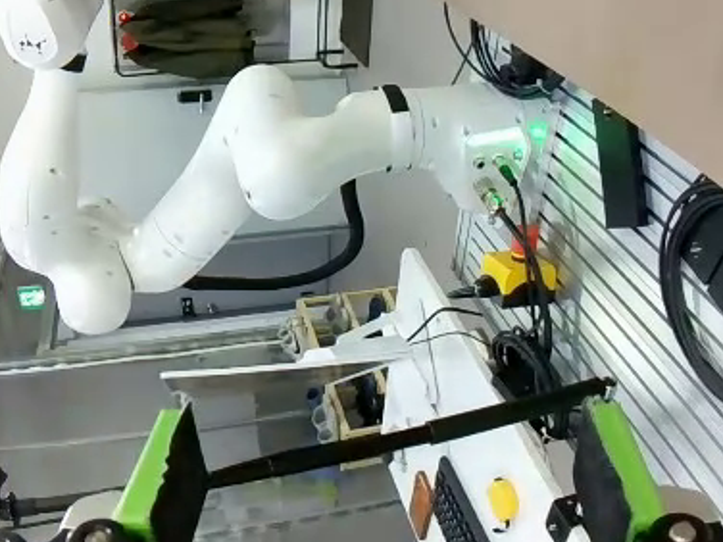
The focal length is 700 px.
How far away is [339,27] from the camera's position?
4333mm

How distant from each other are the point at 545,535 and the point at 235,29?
3.92 m

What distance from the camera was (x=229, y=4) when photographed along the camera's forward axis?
408.9cm

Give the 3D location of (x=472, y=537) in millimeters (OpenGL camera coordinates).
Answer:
(189, -465, -1145)

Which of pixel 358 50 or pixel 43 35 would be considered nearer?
pixel 43 35

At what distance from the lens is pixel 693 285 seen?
0.64 metres

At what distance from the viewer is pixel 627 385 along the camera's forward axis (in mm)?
782

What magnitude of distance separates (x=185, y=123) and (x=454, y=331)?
393.9cm

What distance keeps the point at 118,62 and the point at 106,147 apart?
0.63 meters

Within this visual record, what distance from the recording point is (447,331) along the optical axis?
111.6 centimetres

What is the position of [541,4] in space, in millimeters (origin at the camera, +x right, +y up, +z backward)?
(165, 243, -593)

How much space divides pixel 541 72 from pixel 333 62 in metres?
3.83

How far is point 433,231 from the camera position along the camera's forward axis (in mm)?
3394

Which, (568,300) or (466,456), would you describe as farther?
(466,456)

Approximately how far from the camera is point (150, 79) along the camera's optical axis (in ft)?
14.39

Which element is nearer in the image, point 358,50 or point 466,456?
point 466,456

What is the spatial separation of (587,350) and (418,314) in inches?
16.36

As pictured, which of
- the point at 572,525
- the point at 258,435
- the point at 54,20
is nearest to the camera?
the point at 54,20

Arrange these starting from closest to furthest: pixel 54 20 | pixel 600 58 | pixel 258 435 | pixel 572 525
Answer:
pixel 600 58 → pixel 54 20 → pixel 572 525 → pixel 258 435

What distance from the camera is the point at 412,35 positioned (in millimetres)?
3418

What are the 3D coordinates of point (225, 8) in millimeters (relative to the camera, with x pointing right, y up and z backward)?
(-861, 1636, -4110)

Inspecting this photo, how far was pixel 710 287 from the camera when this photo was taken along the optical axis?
607 millimetres

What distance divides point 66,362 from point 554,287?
4160 millimetres
